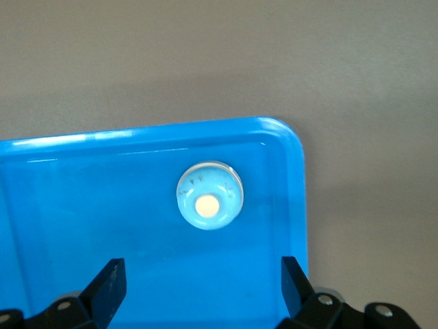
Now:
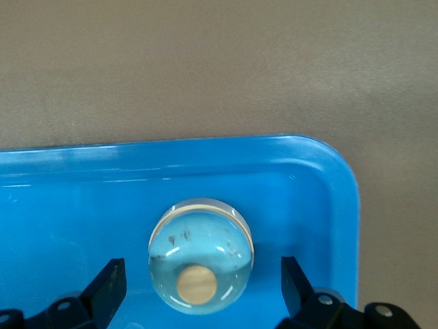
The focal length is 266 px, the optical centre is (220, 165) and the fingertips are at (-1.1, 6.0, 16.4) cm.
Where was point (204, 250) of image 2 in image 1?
[211, 186]
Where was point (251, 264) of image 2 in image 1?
[241, 204]
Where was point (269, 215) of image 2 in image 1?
[252, 172]
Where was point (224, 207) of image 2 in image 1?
[224, 165]
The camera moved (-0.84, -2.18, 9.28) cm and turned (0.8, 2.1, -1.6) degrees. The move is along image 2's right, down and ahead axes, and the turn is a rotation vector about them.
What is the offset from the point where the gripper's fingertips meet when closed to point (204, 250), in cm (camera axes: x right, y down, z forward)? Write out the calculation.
In image 1: (211, 186)
Lens distortion: small
Without the rotation = (211, 186) rotated by (-0.8, -2.1, 1.6) degrees = (201, 189)
Parallax in y = 189 − 250 = -61 px
Pixels from centre = 189 − 165 = 24 px
Depth = (focal length × move down − pixels from centre × move ahead) / parallax = (266 × (-2.18) − 24 × 9.28) / (-61) = (-579.88 − 222.72) / (-61) = -802.6 / (-61) = 13.2 cm
Right of the camera = (x − centre x) × depth / focal length = (204 − 220) × 13.2 / 266 = -0.8 cm
Down from the camera = (y − centre y) × depth / focal length = (250 − 165) × 13.2 / 266 = 4.2 cm
From the fingertips = (right, down, depth) − fingertips = (-0.8, 4.2, 13.2) − (-1.1, 6.0, 16.4) = (0.3, -1.8, -3.2) cm
If I closed now, would that point be between the fingertips? no
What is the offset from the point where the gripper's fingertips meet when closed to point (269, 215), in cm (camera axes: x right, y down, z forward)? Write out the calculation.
In image 1: (252, 172)
Lens distortion: small
Without the rotation = (252, 172) rotated by (-0.8, -2.1, 1.6) degrees = (242, 176)
Parallax in y = 176 − 215 = -39 px
Pixels from centre = 176 − 165 = 11 px
Depth = (focal length × move down − pixels from centre × move ahead) / parallax = (266 × (-2.18) − 11 × 9.28) / (-39) = (-579.88 − 102.08) / (-39) = -681.96 / (-39) = 17.5 cm
Right of the camera = (x − centre x) × depth / focal length = (269 − 220) × 17.5 / 266 = 3.2 cm
Down from the camera = (y − centre y) × depth / focal length = (215 − 165) × 17.5 / 266 = 3.3 cm
From the fingertips = (right, down, depth) − fingertips = (3.2, 3.3, 17.5) − (-1.1, 6.0, 16.4) = (4.3, -2.7, 1.1) cm
If I closed now, would that point be between the fingertips? no
